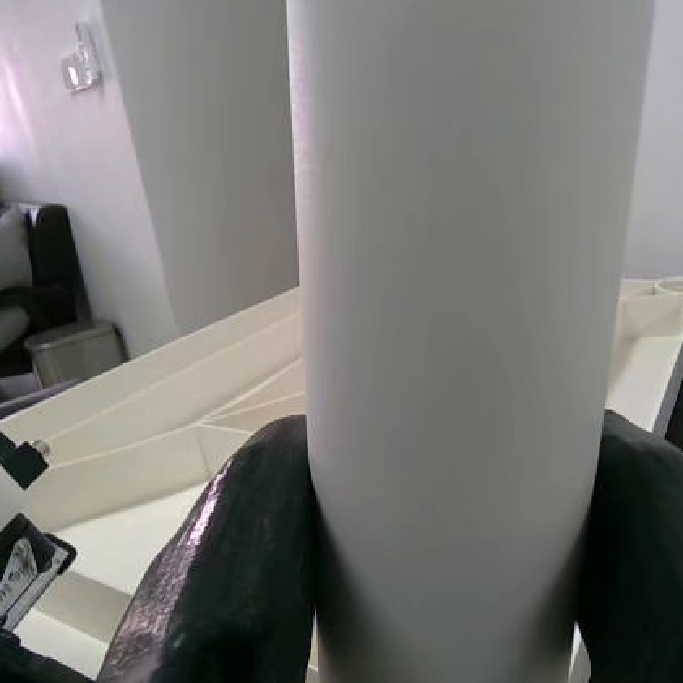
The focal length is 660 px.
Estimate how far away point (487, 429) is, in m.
0.063
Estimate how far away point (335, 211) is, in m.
0.064
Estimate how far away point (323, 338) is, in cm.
6.7
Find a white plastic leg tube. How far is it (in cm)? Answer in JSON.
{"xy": [468, 128], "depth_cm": 5.7}
